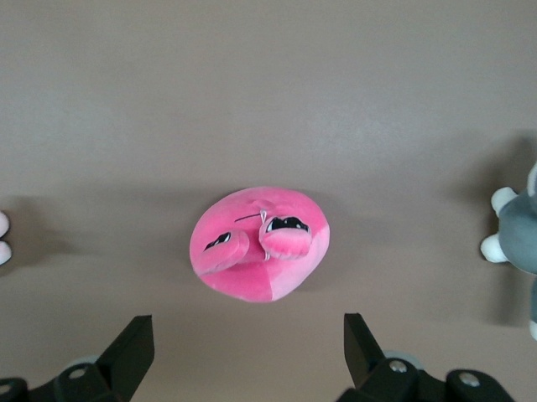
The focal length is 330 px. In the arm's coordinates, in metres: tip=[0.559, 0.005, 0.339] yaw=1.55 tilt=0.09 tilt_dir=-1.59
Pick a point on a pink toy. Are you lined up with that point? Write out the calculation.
Pink toy: at (261, 245)
Where the gripper would land: (273, 244)
Gap right in the image: about -0.016 m
Gap up in the image: about -0.009 m
Image right, in the arm's axes = (cos(yaw), sin(yaw)) = (cos(1.55), sin(1.55)) = (0.021, 1.000)
Image up, in the arm's axes = (-sin(yaw), cos(yaw)) = (-1.000, 0.021)
Move = gap right * image right + gap up * image up = -0.016 * (0.021, 1.000) + (-0.009) * (-1.000, 0.021) = (0.009, -0.016) m
New position = tip + move = (0.559, 0.005) + (0.009, -0.016) = (0.568, -0.011) m
Distance to move = sqrt(0.009^2 + (-0.016)^2) = 0.018 m
Lined up (within 0.02 m)? 0.018 < 0.02, so yes
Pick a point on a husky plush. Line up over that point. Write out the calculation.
Husky plush: at (519, 243)
Where the gripper would land: (273, 244)
Gap right in the image: about 0.312 m
Gap up in the image: about -0.027 m
Image right, in the arm's axes = (cos(yaw), sin(yaw)) = (cos(1.55), sin(1.55)) = (0.021, 1.000)
Image up, in the arm's axes = (-sin(yaw), cos(yaw)) = (-1.000, 0.021)
Move = gap right * image right + gap up * image up = 0.312 * (0.021, 1.000) + (-0.027) * (-1.000, 0.021) = (0.034, 0.311) m
New position = tip + move = (0.559, 0.005) + (0.034, 0.311) = (0.593, 0.316) m
Distance to move = sqrt(0.034^2 + 0.311^2) = 0.313 m
Lined up before moving (within 0.02 m)? 0.313 >= 0.02, so no
